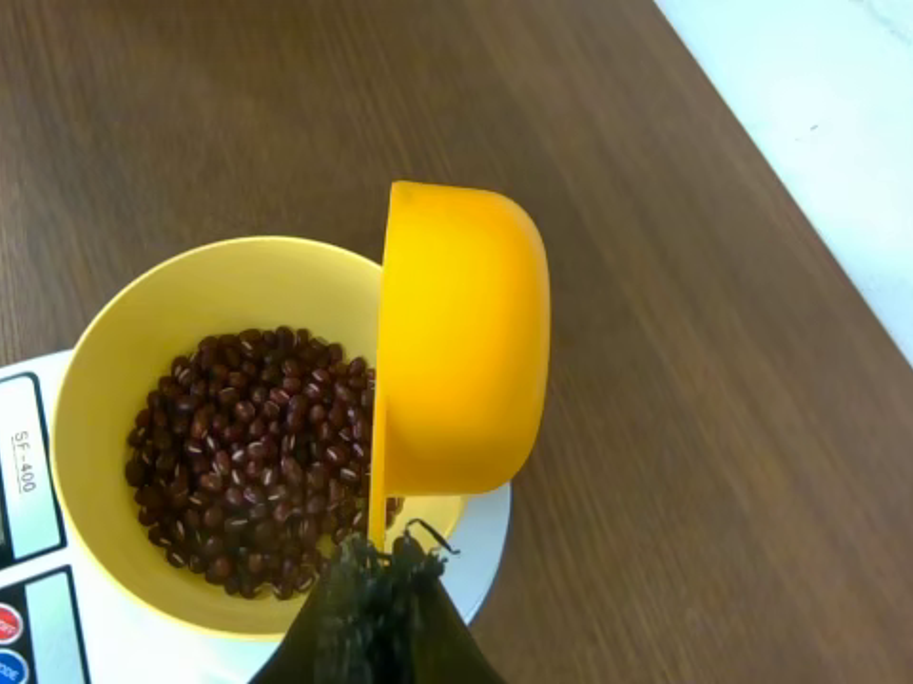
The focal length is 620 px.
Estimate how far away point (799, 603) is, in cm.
26.7
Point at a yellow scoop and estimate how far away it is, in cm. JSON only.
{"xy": [461, 361], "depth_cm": 10.1}
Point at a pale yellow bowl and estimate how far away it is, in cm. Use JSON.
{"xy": [259, 282], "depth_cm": 21.3}
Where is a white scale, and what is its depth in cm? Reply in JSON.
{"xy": [0, 610], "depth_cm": 19.9}
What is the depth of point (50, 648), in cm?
19.5
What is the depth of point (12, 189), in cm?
28.9
